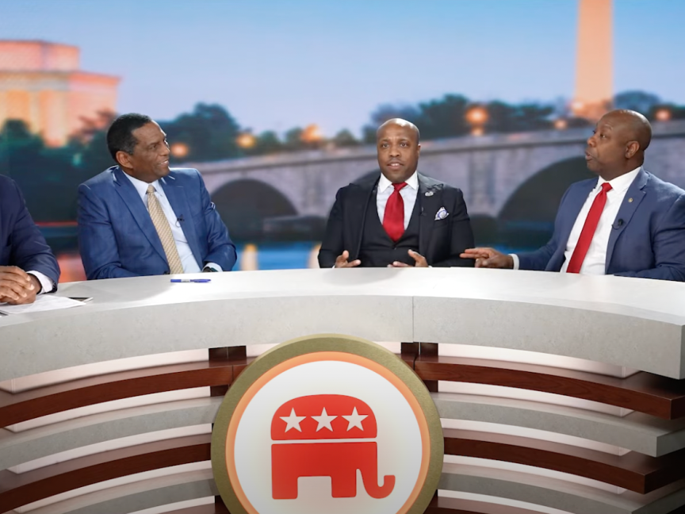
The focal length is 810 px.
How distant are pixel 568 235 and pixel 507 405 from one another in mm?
1660

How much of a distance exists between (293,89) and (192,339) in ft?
16.1

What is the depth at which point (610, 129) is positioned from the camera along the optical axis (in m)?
3.32

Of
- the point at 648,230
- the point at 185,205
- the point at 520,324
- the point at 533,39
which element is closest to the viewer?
the point at 520,324

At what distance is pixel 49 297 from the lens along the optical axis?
7.30 feet

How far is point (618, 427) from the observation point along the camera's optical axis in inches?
71.1

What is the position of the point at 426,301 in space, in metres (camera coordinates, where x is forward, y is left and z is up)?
(2.03, -0.21, -0.11)

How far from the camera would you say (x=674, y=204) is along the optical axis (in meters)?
3.17

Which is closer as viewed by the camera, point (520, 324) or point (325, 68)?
point (520, 324)

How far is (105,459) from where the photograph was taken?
198 cm

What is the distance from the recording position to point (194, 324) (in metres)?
2.02

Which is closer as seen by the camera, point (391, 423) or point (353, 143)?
point (391, 423)

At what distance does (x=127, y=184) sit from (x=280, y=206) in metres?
3.29

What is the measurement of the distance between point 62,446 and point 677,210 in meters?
2.43

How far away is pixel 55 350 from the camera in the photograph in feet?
6.19

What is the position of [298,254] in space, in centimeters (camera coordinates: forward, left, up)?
(684, 37, 2)

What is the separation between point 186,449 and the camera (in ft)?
6.73

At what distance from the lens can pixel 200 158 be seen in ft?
22.5

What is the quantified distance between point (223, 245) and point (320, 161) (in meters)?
3.07

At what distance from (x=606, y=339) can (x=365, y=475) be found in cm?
67

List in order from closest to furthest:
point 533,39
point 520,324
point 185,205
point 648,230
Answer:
point 520,324 < point 648,230 < point 185,205 < point 533,39

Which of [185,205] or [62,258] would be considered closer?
[185,205]

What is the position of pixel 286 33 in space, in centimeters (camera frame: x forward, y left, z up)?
(658, 45, 180)
